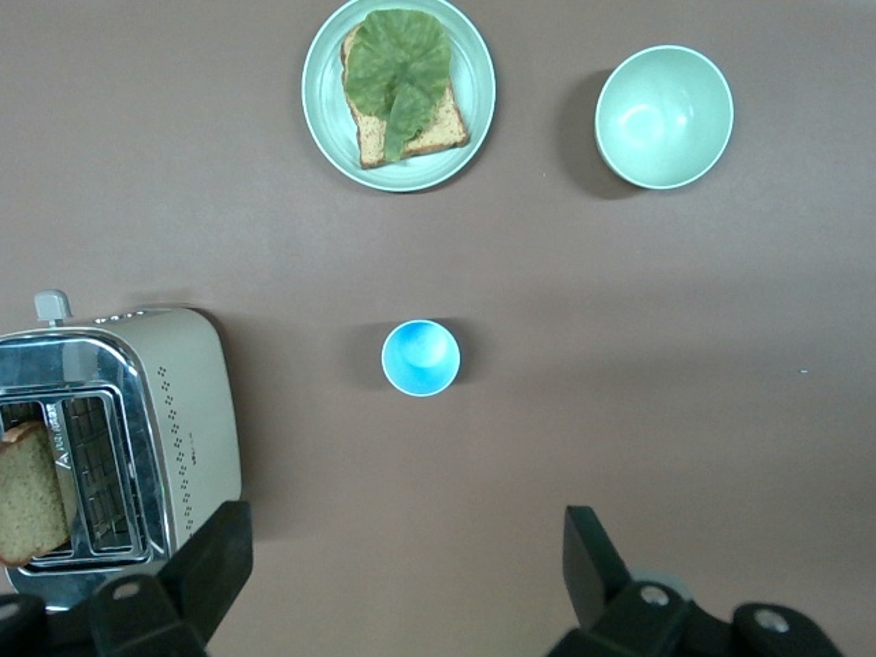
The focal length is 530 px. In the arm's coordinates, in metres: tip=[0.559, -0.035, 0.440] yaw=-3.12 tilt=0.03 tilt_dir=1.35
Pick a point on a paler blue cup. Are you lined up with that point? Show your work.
Paler blue cup: pixel (420, 352)
Spot straight below the gripper: (436, 345)
Error right in the picture ≈ -0.018 m
Error up in the picture ≈ -0.009 m
Picture right, in the arm's axes = (cos(yaw), sin(yaw)) = (cos(-3.12), sin(-3.12)) = (-1.000, -0.022)
Picture up, in the arm's axes = (-sin(yaw), cos(yaw)) = (0.022, -1.000)
Move = error right × picture right + error up × picture up = -0.018 × (-1.000, -0.022) + (-0.009) × (0.022, -1.000) = (0.018, 0.009) m
New position = tip + move = (0.559, -0.035) + (0.018, 0.009) = (0.577, -0.026) m
Length of the move = √(0.018² + 0.009²) = 0.02012 m
Lined up (within 0.02 m)? 0.02012 ≥ 0.02, so no
